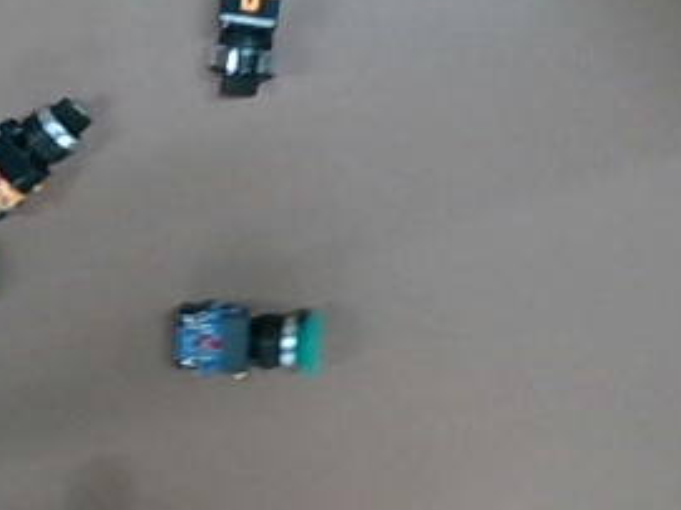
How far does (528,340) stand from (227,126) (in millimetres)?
212

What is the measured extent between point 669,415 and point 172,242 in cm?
31.2

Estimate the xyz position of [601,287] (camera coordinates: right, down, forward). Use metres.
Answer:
(0.149, 0.019, 0.565)

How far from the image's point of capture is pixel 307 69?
1.729 ft

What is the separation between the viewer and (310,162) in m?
0.539

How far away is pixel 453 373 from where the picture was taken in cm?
57.2

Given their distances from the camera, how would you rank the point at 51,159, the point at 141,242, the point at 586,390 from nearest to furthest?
the point at 51,159 → the point at 141,242 → the point at 586,390

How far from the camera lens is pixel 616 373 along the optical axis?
0.578 meters

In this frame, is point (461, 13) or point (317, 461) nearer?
point (461, 13)

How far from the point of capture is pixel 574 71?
0.536m

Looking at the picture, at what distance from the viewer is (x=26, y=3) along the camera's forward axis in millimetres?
511

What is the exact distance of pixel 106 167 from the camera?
0.533 metres

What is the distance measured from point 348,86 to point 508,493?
0.264 m

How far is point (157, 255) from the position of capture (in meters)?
0.546

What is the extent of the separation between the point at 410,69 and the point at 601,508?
0.960 ft

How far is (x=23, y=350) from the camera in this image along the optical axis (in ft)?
1.820

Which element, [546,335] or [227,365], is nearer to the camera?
[227,365]

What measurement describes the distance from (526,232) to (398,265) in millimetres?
74

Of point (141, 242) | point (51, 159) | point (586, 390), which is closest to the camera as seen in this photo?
point (51, 159)

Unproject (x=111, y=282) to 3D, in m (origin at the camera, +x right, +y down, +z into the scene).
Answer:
(-0.130, 0.016, 0.548)

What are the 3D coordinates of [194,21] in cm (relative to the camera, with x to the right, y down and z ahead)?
(-7.7, -12.3, 51.8)

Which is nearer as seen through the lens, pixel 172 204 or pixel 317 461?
pixel 172 204

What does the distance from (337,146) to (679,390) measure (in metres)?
0.251
